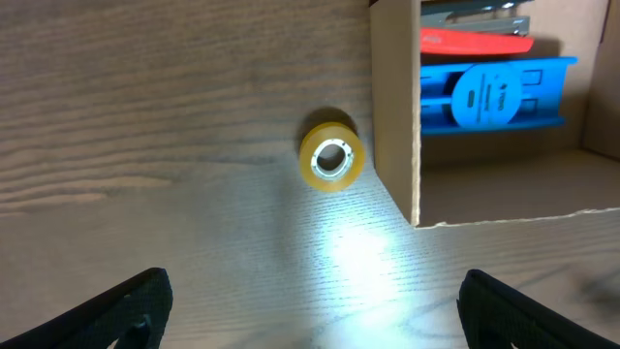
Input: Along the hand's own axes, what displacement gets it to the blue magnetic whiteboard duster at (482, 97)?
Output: Right: 12.9 cm, up: 2.1 cm, forward: 16.7 cm.
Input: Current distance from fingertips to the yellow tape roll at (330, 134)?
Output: Roughly 16.9 cm.
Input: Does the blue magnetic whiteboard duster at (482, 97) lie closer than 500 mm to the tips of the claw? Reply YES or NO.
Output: YES.
